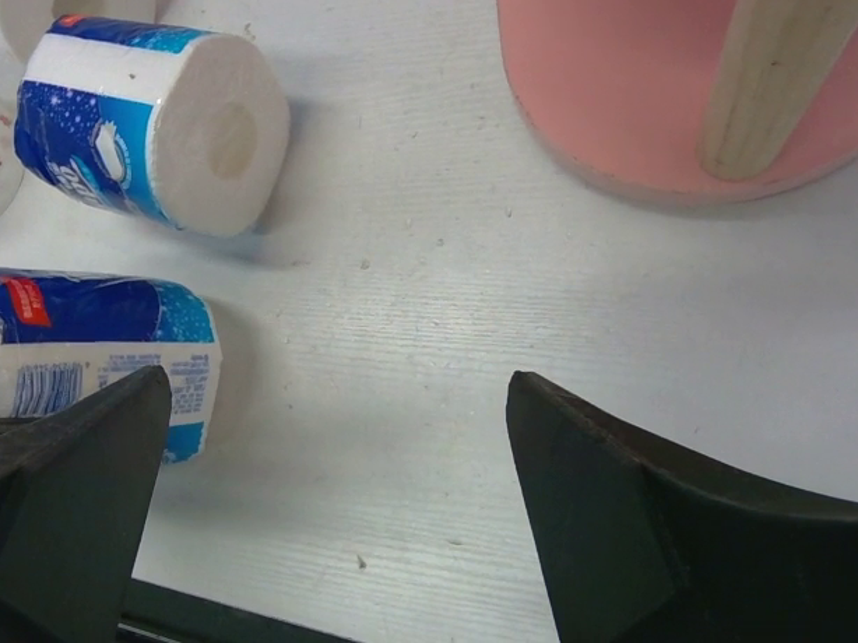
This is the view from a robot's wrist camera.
Answer left or right: which side of the light wooden post located at x=798, y=7 is the hand on in the photo?
left
Can you tell me whether moving the gripper 3 cm forward would bring its fingertips beyond the light wooden post located at x=798, y=7? Answer yes or no.
no
